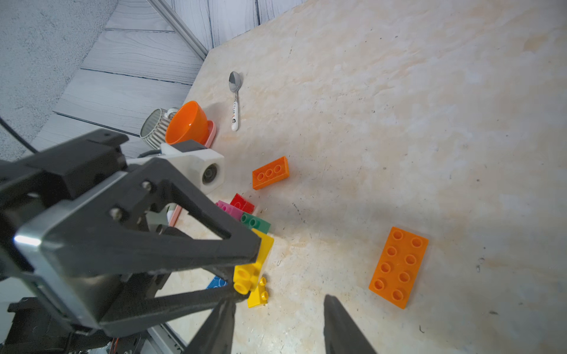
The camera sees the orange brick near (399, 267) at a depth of 7 in.
